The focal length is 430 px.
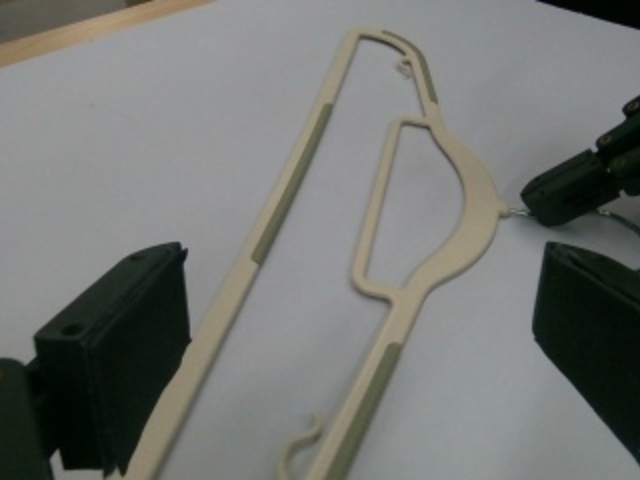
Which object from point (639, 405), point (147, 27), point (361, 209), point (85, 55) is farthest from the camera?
point (147, 27)

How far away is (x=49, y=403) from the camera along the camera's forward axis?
0.061 metres

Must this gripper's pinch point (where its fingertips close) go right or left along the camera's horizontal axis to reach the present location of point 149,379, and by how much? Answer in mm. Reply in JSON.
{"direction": "left", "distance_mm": 40}

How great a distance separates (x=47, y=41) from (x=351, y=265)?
385mm

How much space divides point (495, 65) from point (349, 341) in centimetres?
28.9

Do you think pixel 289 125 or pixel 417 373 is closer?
pixel 417 373

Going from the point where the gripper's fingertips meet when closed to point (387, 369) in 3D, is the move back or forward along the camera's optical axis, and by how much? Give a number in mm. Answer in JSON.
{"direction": "forward", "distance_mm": 63}

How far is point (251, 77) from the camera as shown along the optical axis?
330mm

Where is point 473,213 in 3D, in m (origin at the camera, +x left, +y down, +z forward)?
(-0.083, -0.015, 0.236)

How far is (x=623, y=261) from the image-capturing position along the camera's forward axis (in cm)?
22.0

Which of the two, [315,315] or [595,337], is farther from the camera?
[315,315]

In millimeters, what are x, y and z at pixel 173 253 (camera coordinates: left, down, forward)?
(31, 3, 90)

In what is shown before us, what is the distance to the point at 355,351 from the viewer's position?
180 mm

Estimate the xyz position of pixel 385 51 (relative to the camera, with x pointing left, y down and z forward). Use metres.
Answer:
(-0.055, -0.161, 0.368)

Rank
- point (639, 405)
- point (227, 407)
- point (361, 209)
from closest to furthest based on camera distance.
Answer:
point (639, 405), point (227, 407), point (361, 209)

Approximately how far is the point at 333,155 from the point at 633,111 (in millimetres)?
159

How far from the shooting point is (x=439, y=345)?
0.604 ft

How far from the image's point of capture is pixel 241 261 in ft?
0.687

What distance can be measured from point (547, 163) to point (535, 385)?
15.5 cm

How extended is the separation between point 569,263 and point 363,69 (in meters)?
0.295

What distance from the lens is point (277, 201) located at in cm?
23.9

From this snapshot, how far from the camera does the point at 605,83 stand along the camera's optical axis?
344 millimetres

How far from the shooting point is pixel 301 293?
7.83 inches

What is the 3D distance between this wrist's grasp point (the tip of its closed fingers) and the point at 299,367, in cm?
7.8

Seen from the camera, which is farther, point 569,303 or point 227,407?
point 227,407

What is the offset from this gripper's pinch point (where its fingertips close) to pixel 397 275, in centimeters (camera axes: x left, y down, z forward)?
(-2.7, 1.0, 9.5)

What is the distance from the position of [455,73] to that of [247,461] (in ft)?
1.044
